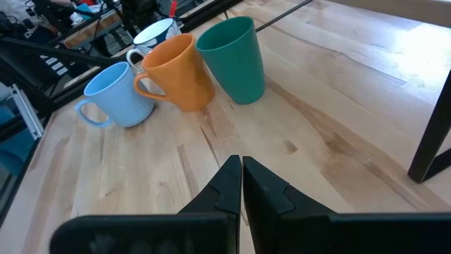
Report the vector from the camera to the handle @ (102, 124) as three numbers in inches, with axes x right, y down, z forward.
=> (-8.9, -0.2, 16.7)
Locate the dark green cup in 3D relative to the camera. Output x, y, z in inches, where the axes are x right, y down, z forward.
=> (0.1, -3.6, 10.4)
